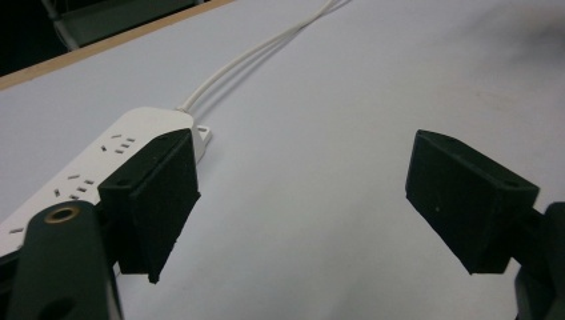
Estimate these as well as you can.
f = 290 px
How far from pixel (141, 266) is pixel (287, 299), in centimetres? Round it. 10 cm.
How far from pixel (68, 183) is pixel (4, 200), in centimetres? Round it. 9 cm.
How far from pixel (17, 215) is pixel (96, 48), in centimetres? Round it. 36 cm.
How far does the camera sit from pixel (287, 299), in centimetres? Round it. 16 cm.
quick check: pixel (4, 200) or pixel (141, 266) closer to cam? Pixel (141, 266).
how far away is pixel (527, 102) from the camera in this shot
(in centimetres) Round it. 26 cm.
Distance of pixel (96, 48) from the lens, in centimetres? Round it. 45 cm.
Estimate the camera's range to pixel (17, 215). (in centimetres) Round it. 17 cm.
